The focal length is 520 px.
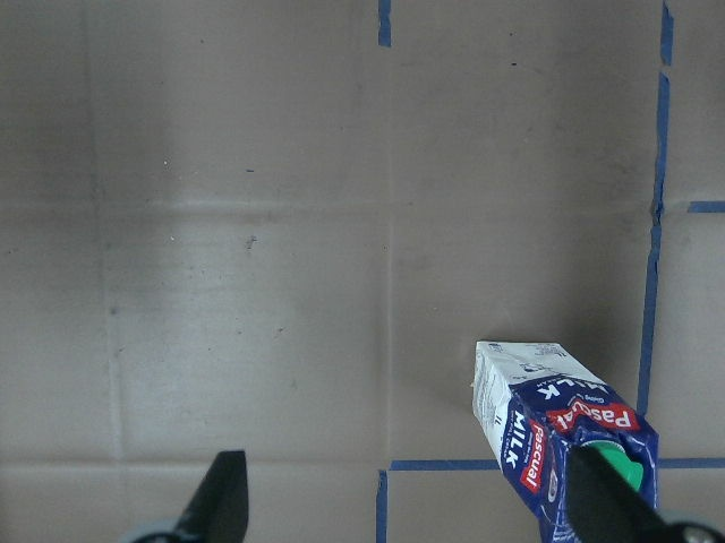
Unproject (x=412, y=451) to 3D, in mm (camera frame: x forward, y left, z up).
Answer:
(486, -40, -171)

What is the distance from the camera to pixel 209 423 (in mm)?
481

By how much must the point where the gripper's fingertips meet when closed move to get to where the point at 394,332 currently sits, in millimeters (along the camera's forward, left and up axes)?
(311, -12, 2)

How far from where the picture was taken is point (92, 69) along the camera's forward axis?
43.8cm

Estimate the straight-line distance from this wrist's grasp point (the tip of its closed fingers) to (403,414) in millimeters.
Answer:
331

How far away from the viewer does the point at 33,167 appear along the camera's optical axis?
1.473 feet

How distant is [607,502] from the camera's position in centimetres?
12.0

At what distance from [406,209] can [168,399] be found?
0.276m

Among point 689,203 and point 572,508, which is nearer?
point 572,508

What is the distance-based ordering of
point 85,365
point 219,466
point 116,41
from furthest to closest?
point 85,365 → point 116,41 → point 219,466

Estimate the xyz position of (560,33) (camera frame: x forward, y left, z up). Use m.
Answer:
(0.437, -0.160, 0.197)

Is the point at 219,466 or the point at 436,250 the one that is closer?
the point at 219,466

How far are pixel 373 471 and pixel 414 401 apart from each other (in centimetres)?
7.8

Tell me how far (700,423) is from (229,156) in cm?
49.2

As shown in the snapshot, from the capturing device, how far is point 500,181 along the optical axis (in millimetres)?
453

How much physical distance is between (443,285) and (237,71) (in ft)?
0.834

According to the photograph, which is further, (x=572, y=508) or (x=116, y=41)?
(x=116, y=41)

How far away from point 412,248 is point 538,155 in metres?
0.134

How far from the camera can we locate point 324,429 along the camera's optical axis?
482 millimetres

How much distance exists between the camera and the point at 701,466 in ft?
1.609

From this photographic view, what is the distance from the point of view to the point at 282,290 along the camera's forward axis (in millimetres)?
465

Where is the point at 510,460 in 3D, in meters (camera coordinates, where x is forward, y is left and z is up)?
(0.363, -0.098, -0.134)

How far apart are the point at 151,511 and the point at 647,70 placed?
0.597m

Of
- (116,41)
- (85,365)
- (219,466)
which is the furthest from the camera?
(85,365)

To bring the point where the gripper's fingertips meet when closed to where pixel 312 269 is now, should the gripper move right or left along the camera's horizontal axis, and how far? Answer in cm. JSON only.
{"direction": "left", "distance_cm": 6.1}

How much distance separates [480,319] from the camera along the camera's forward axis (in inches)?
18.50

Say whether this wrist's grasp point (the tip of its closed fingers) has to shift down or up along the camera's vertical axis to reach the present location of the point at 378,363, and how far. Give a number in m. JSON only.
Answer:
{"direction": "down", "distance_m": 0.027}
